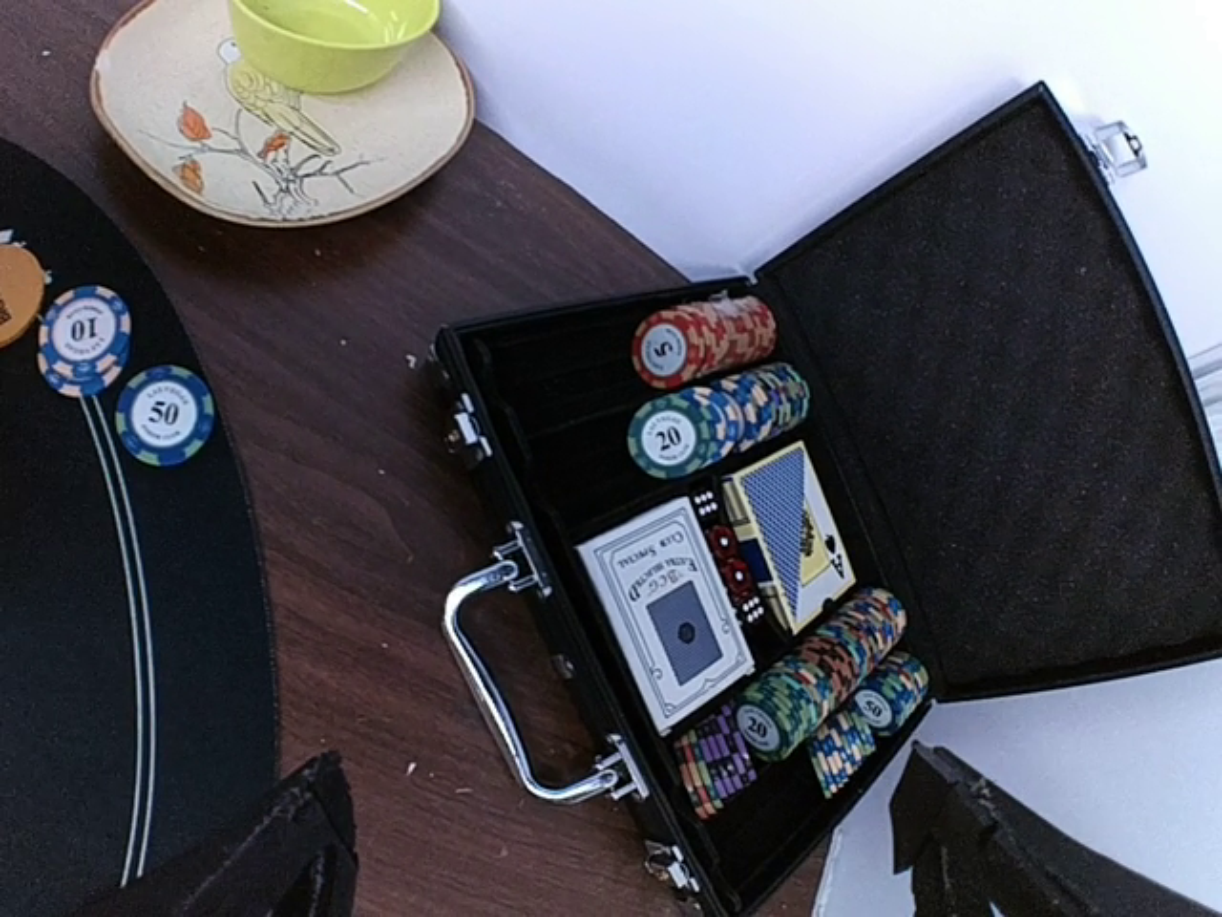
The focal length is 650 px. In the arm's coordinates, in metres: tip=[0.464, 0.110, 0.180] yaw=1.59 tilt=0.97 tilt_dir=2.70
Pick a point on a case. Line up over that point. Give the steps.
Case: pixel (1007, 440)
Where the gripper would land: (393, 748)
Gap right in the picture ≈ 0.262 m
Gap up in the picture ≈ 0.139 m
Picture right, in the arm's axes = (cos(yaw), sin(yaw)) = (cos(1.59), sin(1.59)) = (-0.019, 1.000)
Picture up, in the arm's axes = (-sin(yaw), cos(yaw)) = (-1.000, -0.019)
Move = gap right · picture right + gap up · picture up = 0.262 · (-0.019, 1.000) + 0.139 · (-1.000, -0.019) = (-0.144, 0.259) m
Goal = tip + move = (0.464, 0.110) + (-0.144, 0.259) = (0.320, 0.369) m
Distance to move = √((-0.144)² + 0.259²) = 0.296 m
Lined up already (within 0.02 m)? 0.296 ≥ 0.02, so no
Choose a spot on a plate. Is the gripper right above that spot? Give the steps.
Plate: pixel (252, 151)
Where the gripper would land: (393, 748)
Gap right in the picture ≈ -0.111 m
Gap up in the picture ≈ 0.246 m
Picture right, in the arm's axes = (cos(yaw), sin(yaw)) = (cos(1.59), sin(1.59)) = (-0.019, 1.000)
Picture up, in the arm's axes = (-sin(yaw), cos(yaw)) = (-1.000, -0.019)
Move = gap right · picture right + gap up · picture up = -0.111 · (-0.019, 1.000) + 0.246 · (-1.000, -0.019) = (-0.244, -0.116) m
Goal = tip + move = (0.464, 0.110) + (-0.244, -0.116) = (0.220, -0.006) m
Distance to move = √((-0.244)² + (-0.116)²) = 0.270 m
Lined up (within 0.02 m)? 0.270 ≥ 0.02, so no
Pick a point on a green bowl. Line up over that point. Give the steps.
Green bowl: pixel (316, 46)
Where the gripper would land: (393, 748)
Gap right in the picture ≈ -0.099 m
Gap up in the picture ≈ 0.271 m
Picture right, in the arm's axes = (cos(yaw), sin(yaw)) = (cos(1.59), sin(1.59)) = (-0.019, 1.000)
Picture up, in the arm's axes = (-sin(yaw), cos(yaw)) = (-1.000, -0.019)
Move = gap right · picture right + gap up · picture up = -0.099 · (-0.019, 1.000) + 0.271 · (-1.000, -0.019) = (-0.269, -0.104) m
Goal = tip + move = (0.464, 0.110) + (-0.269, -0.104) = (0.195, 0.006) m
Distance to move = √((-0.269)² + (-0.104)²) = 0.288 m
Lined up already (within 0.02 m)? 0.288 ≥ 0.02, so no
